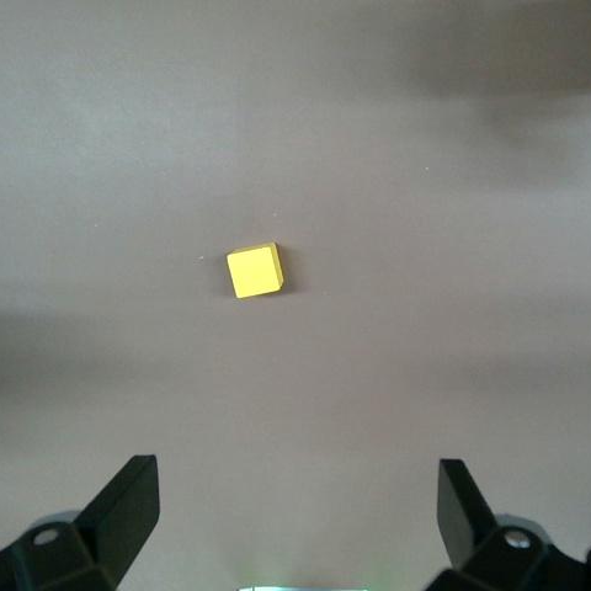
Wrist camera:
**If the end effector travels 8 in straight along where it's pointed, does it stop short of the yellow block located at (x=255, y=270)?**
Yes

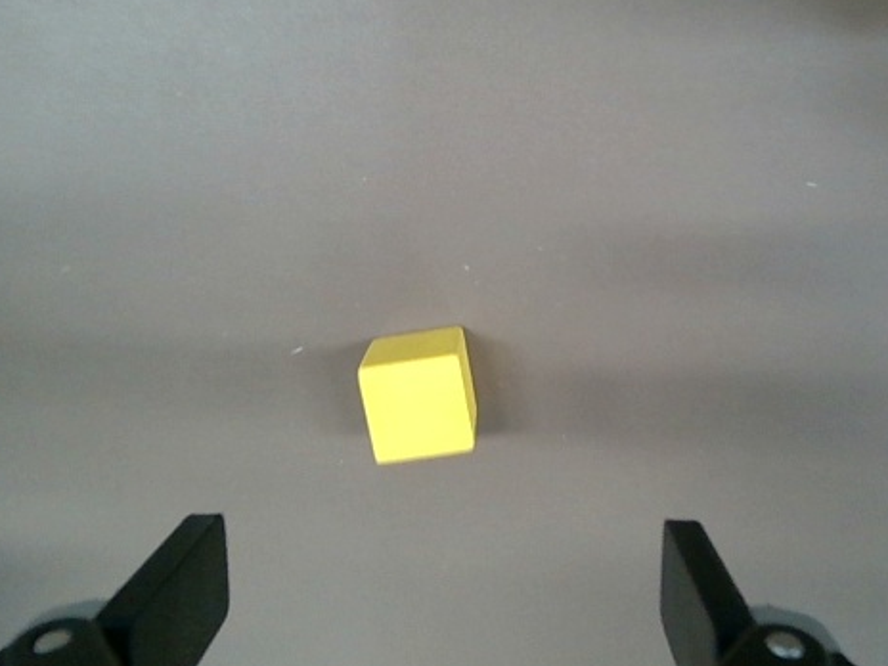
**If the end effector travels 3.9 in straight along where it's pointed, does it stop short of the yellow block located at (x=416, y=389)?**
Yes

